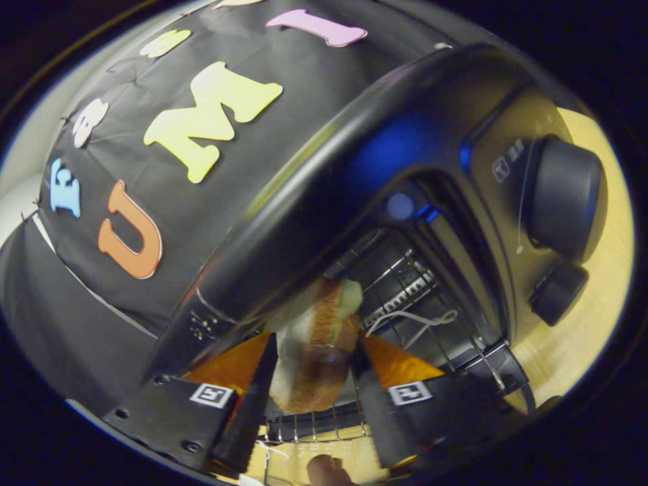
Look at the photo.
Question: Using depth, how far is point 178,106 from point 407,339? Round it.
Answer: 77 cm

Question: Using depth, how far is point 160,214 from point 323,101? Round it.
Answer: 54 cm

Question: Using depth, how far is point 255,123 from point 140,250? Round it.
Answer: 55 cm

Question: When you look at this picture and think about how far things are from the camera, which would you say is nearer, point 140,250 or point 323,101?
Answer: point 323,101

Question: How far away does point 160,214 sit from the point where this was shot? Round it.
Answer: 49 cm

